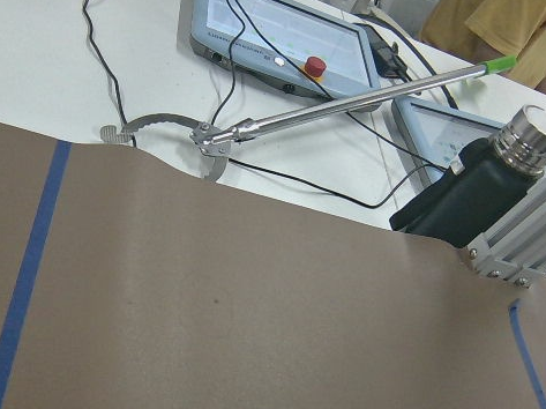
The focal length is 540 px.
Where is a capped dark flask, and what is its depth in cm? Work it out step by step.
Location: (475, 190)
Edges: (458, 156), (509, 209)
Size in the image = sqrt((509 - 458)^2 + (209 - 156)^2) = 74 px
Real size ≈ 6.5 cm
Distance = focal length * real size / size in the image = 540 * 6.5 / 74 = 47.4 cm
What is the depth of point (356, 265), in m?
0.439
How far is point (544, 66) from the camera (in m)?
1.358
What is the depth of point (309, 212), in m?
0.457
